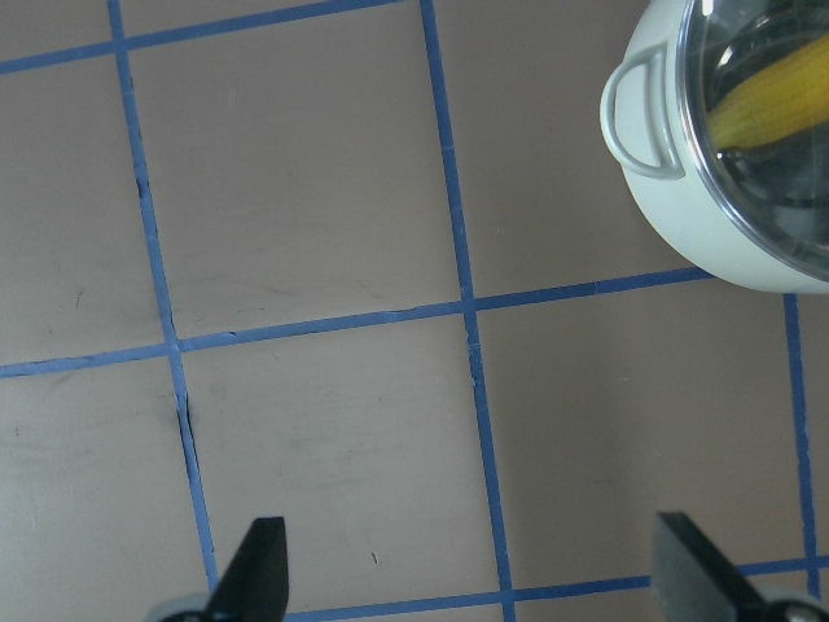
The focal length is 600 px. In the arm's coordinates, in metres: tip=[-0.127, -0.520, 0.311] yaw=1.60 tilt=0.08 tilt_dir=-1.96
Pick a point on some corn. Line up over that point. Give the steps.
Corn: pixel (781, 103)
Spot straight below the gripper: (462, 357)
Offset right in the picture ≈ 0.191 m
Offset up in the picture ≈ 0.164 m
Picture right, in the arm's axes = (cos(yaw), sin(yaw)) = (cos(1.60), sin(1.60)) = (-0.029, 1.000)
Picture up, in the arm's axes = (-sin(yaw), cos(yaw)) = (-1.000, -0.029)
Move = offset right × picture right + offset up × picture up = 0.191 × (-0.029, 1.000) + 0.164 × (-1.000, -0.029) = (-0.170, 0.186) m
New position = tip + move = (-0.127, -0.520) + (-0.170, 0.186) = (-0.297, -0.334) m
Length of the move = √((-0.170)² + 0.186²) = 0.252 m
Already lined up (within 0.02 m)? 0.252 ≥ 0.02, so no
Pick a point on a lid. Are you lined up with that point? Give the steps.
Lid: pixel (753, 57)
Spot straight below the gripper: (462, 357)
Offset right in the picture ≈ 0.187 m
Offset up in the picture ≈ 0.201 m
Picture right, in the arm's axes = (cos(yaw), sin(yaw)) = (cos(1.60), sin(1.60)) = (-0.029, 1.000)
Picture up, in the arm's axes = (-sin(yaw), cos(yaw)) = (-1.000, -0.029)
Move = offset right × picture right + offset up × picture up = 0.187 × (-0.029, 1.000) + 0.201 × (-1.000, -0.029) = (-0.206, 0.181) m
New position = tip + move = (-0.127, -0.520) + (-0.206, 0.181) = (-0.333, -0.339) m
Length of the move = √((-0.206)² + 0.181²) = 0.274 m
Lined up (within 0.02 m)? 0.274 ≥ 0.02, so no
